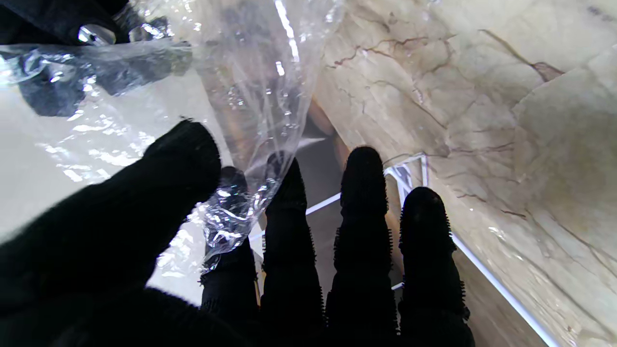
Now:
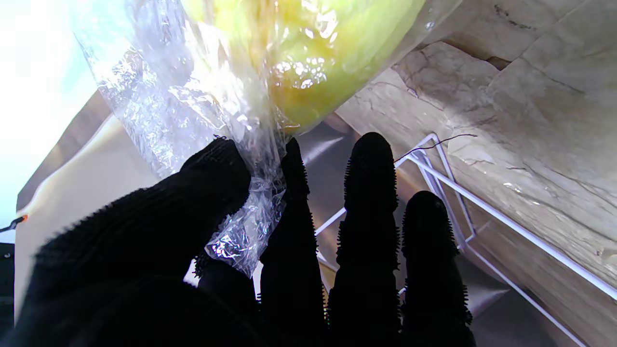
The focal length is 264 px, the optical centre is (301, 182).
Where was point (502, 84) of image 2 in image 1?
[540, 102]
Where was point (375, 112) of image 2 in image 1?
[366, 116]
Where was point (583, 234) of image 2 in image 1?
[561, 305]
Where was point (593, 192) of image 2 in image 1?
[604, 263]
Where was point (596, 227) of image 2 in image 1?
[583, 302]
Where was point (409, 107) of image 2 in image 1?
[405, 117]
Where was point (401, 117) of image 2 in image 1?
[392, 128]
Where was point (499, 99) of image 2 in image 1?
[527, 121]
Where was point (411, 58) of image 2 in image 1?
[429, 50]
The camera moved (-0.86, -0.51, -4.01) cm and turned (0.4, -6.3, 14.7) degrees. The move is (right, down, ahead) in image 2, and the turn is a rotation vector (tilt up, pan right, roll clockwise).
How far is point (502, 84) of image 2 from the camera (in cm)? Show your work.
Match in image 1: (540, 102)
Lens distortion: small
Corrected for the turn = (540, 102) rotated by (-0.4, 6.3, -14.7) degrees = (565, 27)
Shift in x = 565 - 502 = 63 px
Pixels from centre = 565 - 301 = 264 px
Depth = (focal length * move right - pixels from centre * move ahead) / shift = (264 * (-0.86) - 264 * (-4.01)) / 63 = (-227.04 - (-1058.64)) / 63 = 831.6 / 63 = 13.2 cm
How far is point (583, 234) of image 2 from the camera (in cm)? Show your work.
Match in image 1: (561, 305)
Lens distortion: too large to triangulate
Depth by eye: about 16.7 cm
